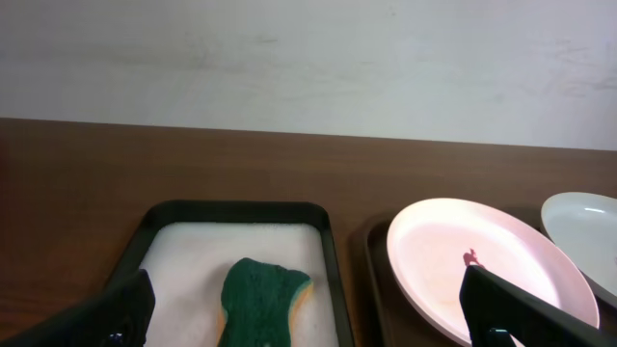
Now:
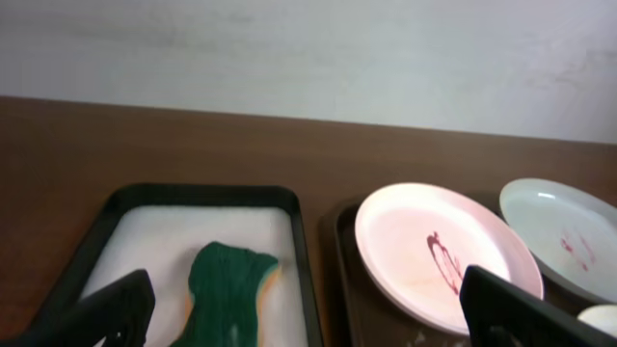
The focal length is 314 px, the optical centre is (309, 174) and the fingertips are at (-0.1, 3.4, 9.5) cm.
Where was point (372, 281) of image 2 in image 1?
[407, 301]
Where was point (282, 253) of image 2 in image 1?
[314, 271]
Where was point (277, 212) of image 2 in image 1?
[306, 229]
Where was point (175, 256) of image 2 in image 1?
[208, 273]
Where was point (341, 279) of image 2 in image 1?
[374, 297]
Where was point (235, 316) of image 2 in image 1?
[268, 334]
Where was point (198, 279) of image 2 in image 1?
[230, 295]
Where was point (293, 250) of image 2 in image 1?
[324, 267]
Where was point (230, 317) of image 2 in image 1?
[262, 335]
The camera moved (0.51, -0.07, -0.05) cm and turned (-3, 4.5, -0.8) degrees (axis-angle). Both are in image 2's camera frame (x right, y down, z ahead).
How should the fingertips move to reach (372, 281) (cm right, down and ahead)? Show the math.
In image 1: (407, 301)
Lens distortion: small
With the camera's turn undone = (407, 301) rotated by (3, -4.5, 0.8) degrees = (377, 281)
Disparity in x = 377 − 372 = 5 px, too small to triangulate
Depth by eye ≈ 30.2 cm
Right of the camera = (x − centre x) × depth / focal length = (372 − 309) × 30.2 / 314 = 6.1 cm
Down from the camera = (y − centre y) × depth / focal length = (281 − 174) × 30.2 / 314 = 10.3 cm
From the fingertips = (right, down, depth) − fingertips = (6.1, 10.3, 30.2) − (-0.1, 3.4, 9.5) = (6.2, 6.9, 20.7) cm
If I closed now, would that point be between the fingertips? no
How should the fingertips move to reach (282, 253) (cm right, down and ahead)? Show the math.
In image 1: (314, 271)
Lens distortion: small
With the camera's turn undone = (314, 271) rotated by (3, -4.5, 0.8) degrees = (288, 253)
Disparity in x = 288 − 282 = 6 px, too small to triangulate
Depth by eye ≈ 30.9 cm
Right of the camera = (x − centre x) × depth / focal length = (282 − 309) × 30.9 / 314 = -2.7 cm
Down from the camera = (y − centre y) × depth / focal length = (253 − 174) × 30.9 / 314 = 7.8 cm
From the fingertips = (right, down, depth) − fingertips = (-2.7, 7.8, 30.9) − (-0.1, 3.4, 9.5) = (-2.6, 4.4, 21.4) cm
If I closed now, would that point be between the fingertips? no
